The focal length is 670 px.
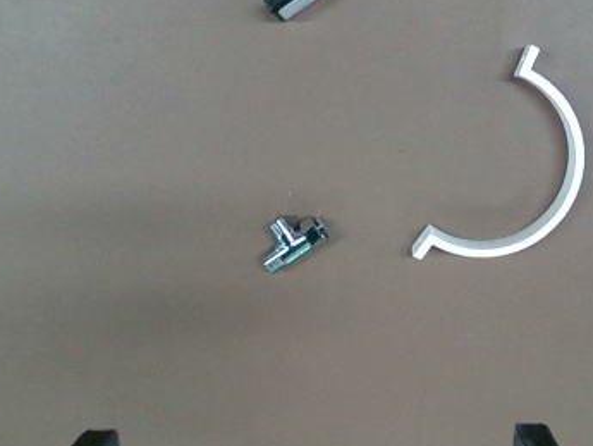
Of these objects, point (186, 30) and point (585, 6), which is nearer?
point (585, 6)

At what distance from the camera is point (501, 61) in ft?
1.710

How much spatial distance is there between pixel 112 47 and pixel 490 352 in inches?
16.26

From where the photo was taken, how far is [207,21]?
0.549m

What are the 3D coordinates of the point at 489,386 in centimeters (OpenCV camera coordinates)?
(17.0, 14.4, 57.9)

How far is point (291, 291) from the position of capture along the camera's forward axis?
0.587 m

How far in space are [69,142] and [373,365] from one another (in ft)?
1.071

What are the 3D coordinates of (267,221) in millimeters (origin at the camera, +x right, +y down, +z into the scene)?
(-24, -2, 577)

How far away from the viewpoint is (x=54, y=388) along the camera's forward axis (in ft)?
2.093

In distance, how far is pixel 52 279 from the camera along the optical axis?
61.6 cm

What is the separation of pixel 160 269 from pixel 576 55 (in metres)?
0.395

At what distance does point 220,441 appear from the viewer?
626mm

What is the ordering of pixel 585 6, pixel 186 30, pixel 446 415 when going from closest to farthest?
1. pixel 585 6
2. pixel 186 30
3. pixel 446 415

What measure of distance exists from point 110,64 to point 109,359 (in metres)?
0.261

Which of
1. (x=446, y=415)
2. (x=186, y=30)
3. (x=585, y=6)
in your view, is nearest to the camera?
(x=585, y=6)

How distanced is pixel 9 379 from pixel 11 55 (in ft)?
0.956

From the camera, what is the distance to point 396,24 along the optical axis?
1.731 ft

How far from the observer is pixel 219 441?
626 millimetres

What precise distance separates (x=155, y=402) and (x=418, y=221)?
0.952 feet

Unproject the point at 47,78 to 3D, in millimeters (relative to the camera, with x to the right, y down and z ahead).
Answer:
(-209, -123, 579)

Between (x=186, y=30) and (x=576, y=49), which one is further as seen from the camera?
(x=186, y=30)

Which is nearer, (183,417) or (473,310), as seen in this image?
(473,310)

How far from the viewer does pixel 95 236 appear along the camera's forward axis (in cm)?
60.2
